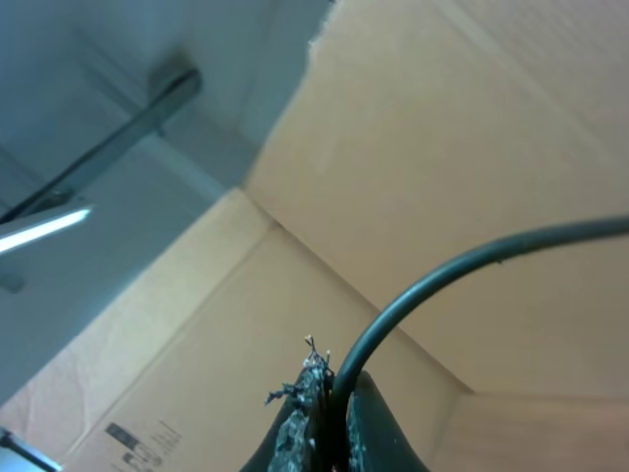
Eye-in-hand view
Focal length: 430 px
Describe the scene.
The camera looks up from within or beside an open cardboard box, with its tan sides filling much of the view. A dark cable curves in from the right to the gripper at the bottom, where there is also some ragged dark material. A blurry ceiling with a bright light is visible at the upper left.

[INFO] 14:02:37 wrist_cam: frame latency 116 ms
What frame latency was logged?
116 ms

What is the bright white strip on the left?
A ceiling light

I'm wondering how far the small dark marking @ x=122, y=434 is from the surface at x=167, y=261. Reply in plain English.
Going straight from the surface at x=167, y=261 to the small dark marking @ x=122, y=434 covers 35.4 cm.

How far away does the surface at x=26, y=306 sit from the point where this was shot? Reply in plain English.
The estimated depth of the surface at x=26, y=306 from the camera is 302.5 cm.

